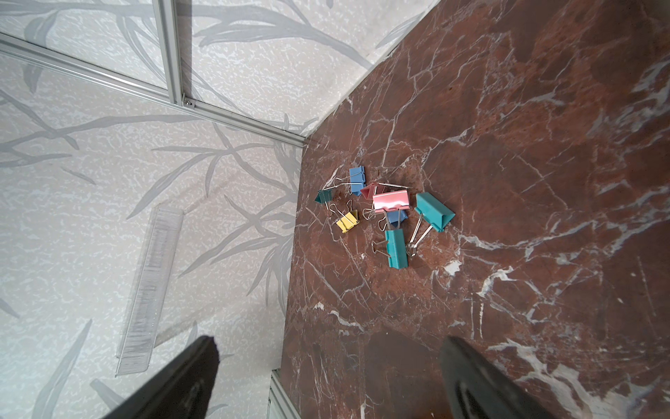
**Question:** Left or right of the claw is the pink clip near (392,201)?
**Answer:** Hmm, right.

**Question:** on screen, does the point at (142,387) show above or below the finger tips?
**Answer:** The point at (142,387) appears below the finger tips in the camera image.

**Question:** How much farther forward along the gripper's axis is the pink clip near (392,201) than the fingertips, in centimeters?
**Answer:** Approximately 25.3 centimeters.

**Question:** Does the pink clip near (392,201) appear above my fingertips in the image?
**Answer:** Yes.

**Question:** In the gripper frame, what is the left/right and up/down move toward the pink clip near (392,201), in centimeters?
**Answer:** Move the gripper 9.3 centimeters to the right and 5.5 centimeters down.

